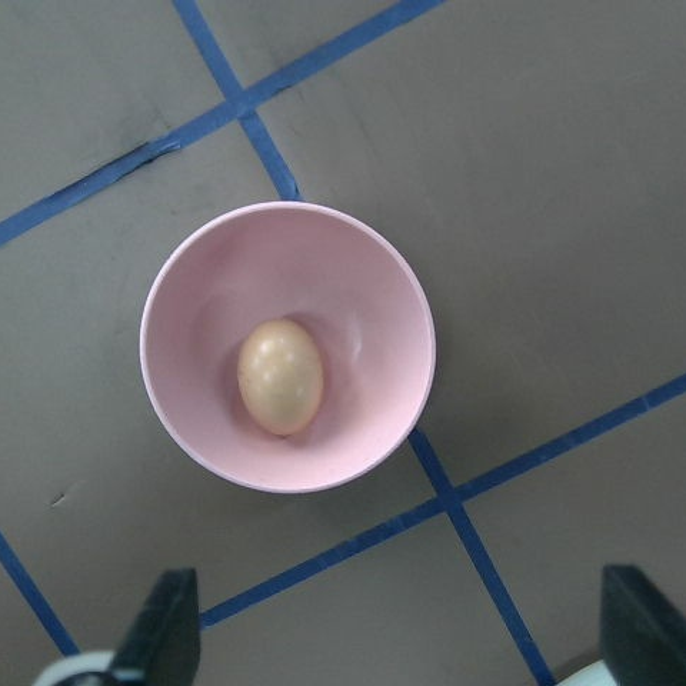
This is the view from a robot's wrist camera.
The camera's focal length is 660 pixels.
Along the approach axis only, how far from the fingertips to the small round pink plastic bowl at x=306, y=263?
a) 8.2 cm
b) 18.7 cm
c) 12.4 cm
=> b
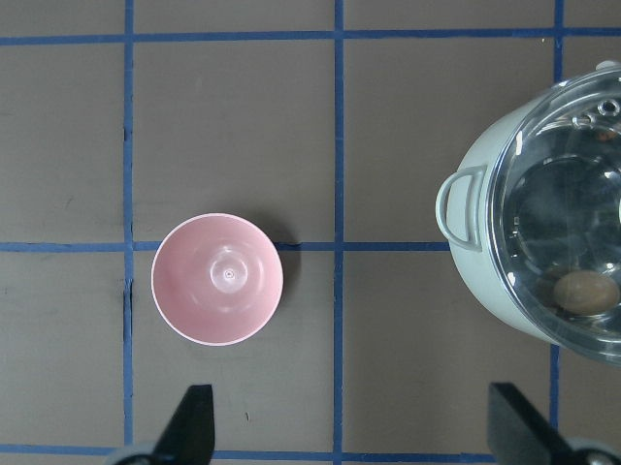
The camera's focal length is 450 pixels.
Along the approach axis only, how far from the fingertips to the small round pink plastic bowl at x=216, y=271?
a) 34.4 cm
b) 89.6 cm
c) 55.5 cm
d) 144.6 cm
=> a
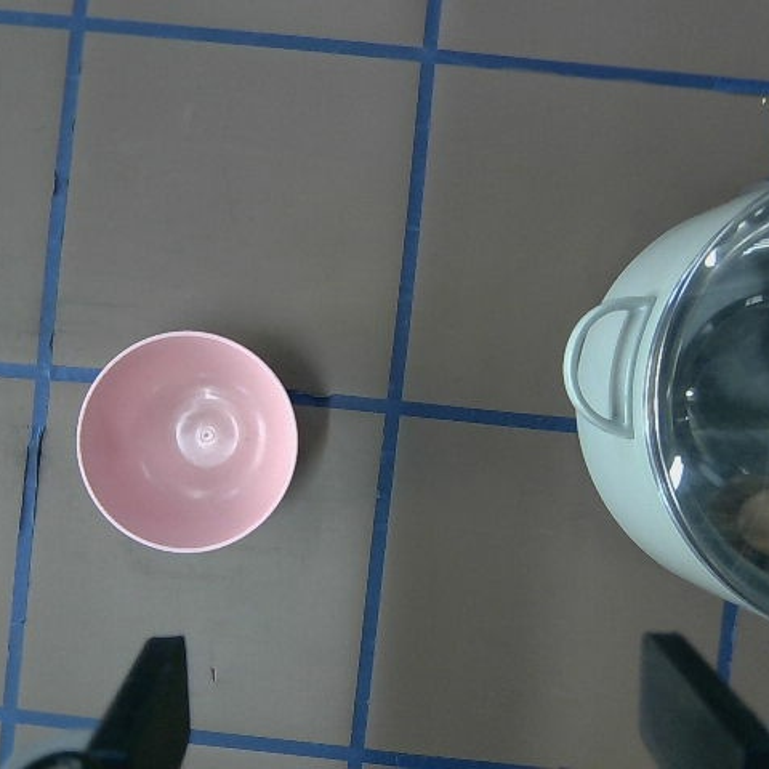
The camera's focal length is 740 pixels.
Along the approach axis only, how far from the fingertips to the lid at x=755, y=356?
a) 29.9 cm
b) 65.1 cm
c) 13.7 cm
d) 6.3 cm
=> a
